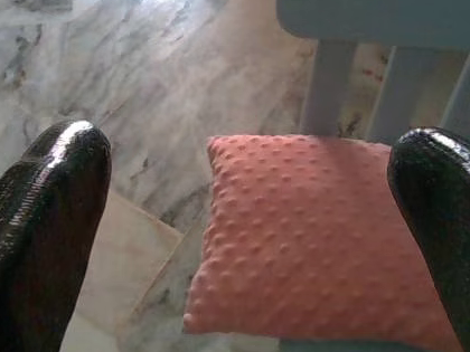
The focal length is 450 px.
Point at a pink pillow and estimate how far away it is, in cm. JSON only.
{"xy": [312, 254], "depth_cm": 44.7}
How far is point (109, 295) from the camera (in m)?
0.799
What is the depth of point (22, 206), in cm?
6.8
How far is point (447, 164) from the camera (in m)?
0.084
